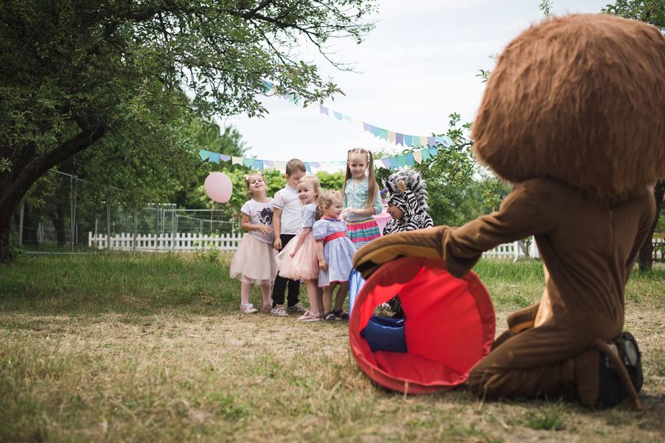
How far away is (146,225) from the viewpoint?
24.1 metres

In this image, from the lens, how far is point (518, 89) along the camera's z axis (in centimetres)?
317

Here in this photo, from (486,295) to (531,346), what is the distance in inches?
25.2

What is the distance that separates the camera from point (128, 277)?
938 centimetres

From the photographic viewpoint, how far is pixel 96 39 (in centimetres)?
767

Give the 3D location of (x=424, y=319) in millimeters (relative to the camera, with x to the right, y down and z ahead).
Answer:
(584, 619, 4359)

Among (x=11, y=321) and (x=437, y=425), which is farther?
(x=11, y=321)

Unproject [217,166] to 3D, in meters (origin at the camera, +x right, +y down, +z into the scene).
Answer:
(-6.15, -2.94, 36.72)

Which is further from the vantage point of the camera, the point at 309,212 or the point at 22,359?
the point at 309,212

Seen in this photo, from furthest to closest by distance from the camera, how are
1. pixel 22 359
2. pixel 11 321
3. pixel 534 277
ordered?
1. pixel 534 277
2. pixel 11 321
3. pixel 22 359

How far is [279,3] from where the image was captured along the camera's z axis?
1134 cm

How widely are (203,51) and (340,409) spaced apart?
19.3ft

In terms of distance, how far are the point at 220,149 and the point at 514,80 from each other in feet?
119

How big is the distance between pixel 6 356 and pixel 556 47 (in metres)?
3.43

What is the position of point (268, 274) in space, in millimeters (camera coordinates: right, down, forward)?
(-659, 545, 7121)

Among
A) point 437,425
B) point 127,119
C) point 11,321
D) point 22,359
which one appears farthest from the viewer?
point 127,119

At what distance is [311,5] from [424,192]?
6069 mm

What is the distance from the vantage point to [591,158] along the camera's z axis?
3.04 meters

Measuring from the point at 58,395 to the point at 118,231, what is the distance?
59.9 ft

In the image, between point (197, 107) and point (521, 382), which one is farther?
point (197, 107)

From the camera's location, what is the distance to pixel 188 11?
8695mm

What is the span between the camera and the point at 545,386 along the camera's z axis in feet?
10.9

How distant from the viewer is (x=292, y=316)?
22.6 ft
